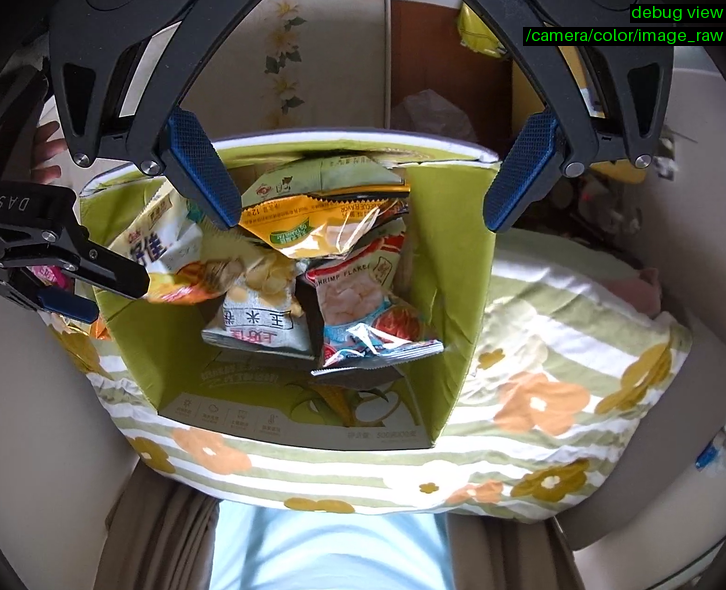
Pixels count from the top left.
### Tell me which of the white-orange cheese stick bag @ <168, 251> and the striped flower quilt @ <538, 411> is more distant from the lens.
the striped flower quilt

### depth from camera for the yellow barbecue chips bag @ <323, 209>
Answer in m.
approximately 0.173m

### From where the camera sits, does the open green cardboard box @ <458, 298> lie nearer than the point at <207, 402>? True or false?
true

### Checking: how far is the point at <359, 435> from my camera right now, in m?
approximately 0.259m

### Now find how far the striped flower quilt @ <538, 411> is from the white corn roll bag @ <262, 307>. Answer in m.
approximately 0.719m

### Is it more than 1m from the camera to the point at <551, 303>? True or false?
false

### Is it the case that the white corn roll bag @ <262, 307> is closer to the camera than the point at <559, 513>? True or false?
true

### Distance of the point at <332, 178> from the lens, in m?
approximately 0.169m

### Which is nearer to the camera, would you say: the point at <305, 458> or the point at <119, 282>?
the point at <119, 282>

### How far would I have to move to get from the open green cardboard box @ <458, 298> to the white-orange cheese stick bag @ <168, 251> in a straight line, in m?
approximately 0.220m

